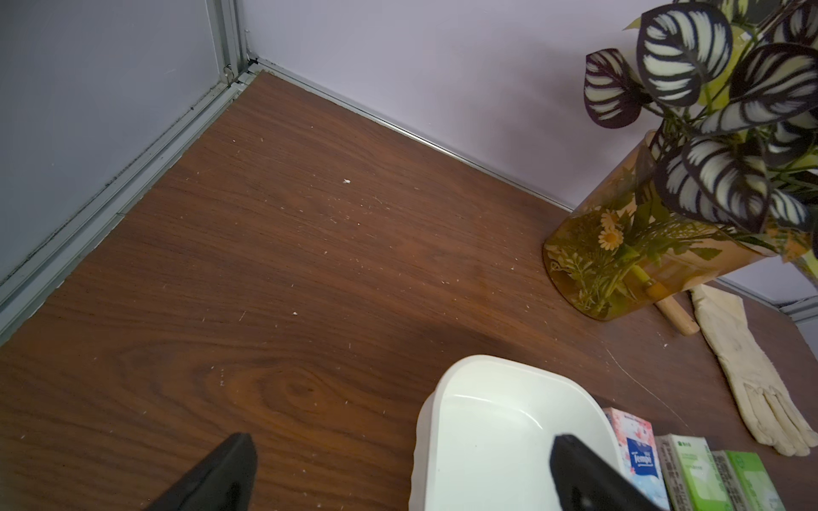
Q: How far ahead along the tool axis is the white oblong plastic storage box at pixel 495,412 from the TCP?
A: 127 mm along the approach axis.
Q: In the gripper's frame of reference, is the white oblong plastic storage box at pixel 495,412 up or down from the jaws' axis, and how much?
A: Shift 141 mm down.
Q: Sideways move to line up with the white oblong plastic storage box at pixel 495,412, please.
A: Should be 82 mm right.
